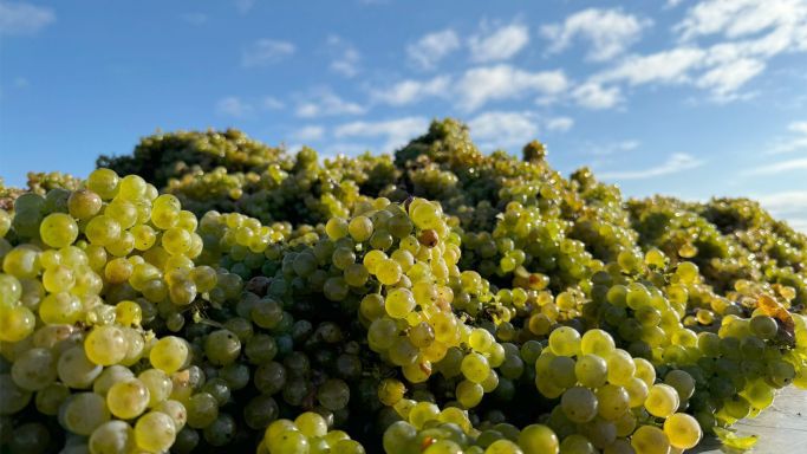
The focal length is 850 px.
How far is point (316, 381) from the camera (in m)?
0.311
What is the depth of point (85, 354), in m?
0.254
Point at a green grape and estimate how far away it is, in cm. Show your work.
Position in the image: (83, 413)
Opposite edges: (59, 420), (105, 407)
Size in the image = √((105 - 59)² + (420 - 407)²) = 48 px
Actual size ≈ 1.4 cm
Depth = focal length · actual size / size in the image = 850 · 1.4 / 48 = 24.8 cm
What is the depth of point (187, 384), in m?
0.273
